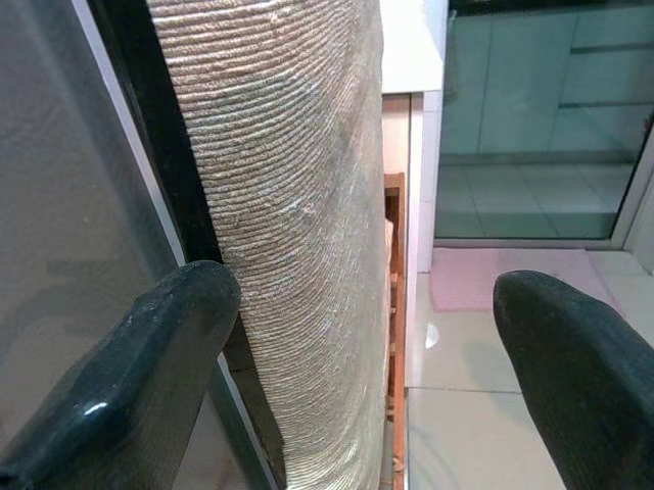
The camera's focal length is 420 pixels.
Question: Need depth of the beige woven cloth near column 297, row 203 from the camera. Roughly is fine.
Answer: About 0.10 m.

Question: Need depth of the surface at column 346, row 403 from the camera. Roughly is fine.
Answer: About 0.17 m.

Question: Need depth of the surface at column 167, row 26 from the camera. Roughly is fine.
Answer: About 0.08 m.

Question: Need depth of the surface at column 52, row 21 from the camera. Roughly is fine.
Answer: About 0.08 m.

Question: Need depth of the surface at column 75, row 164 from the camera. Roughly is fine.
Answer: About 0.09 m.

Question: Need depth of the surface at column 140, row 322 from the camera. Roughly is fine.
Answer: About 0.07 m.

